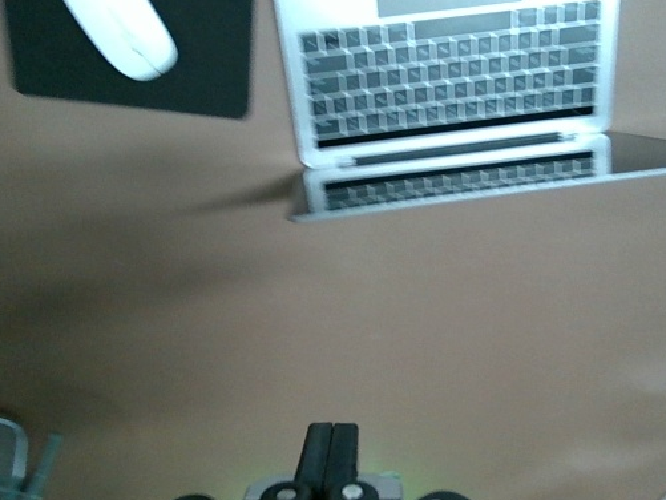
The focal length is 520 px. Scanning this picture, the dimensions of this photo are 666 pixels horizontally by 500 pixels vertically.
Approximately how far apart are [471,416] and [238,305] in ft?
1.040

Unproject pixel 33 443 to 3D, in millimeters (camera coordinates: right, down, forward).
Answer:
(-351, 228, 620)

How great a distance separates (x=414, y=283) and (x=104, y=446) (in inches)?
16.42

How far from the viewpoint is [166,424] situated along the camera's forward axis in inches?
24.27

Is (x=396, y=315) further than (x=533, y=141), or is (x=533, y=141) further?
(x=396, y=315)

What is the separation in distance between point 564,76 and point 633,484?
56.9cm

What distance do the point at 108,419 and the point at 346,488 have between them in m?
0.578

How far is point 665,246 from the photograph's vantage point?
1.794 feet

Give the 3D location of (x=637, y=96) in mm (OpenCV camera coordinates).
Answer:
(298, -151, 486)

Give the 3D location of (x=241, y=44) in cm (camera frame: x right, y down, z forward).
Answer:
(-8.0, -18.1, 46.3)

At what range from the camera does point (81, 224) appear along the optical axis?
52.1 cm

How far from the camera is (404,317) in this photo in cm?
57.0

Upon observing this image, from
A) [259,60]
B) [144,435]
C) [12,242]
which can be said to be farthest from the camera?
[144,435]

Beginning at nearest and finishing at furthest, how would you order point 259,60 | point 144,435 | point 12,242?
point 259,60 < point 12,242 < point 144,435

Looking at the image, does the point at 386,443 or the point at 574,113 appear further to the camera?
the point at 386,443

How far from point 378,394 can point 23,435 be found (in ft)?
1.295

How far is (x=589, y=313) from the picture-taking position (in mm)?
575

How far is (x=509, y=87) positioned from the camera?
0.476m

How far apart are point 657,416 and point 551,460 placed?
0.149 metres

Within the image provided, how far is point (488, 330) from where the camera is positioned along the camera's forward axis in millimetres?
580

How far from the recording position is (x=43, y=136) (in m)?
0.489

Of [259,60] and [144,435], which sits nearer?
[259,60]

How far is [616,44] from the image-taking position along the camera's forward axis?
467 mm
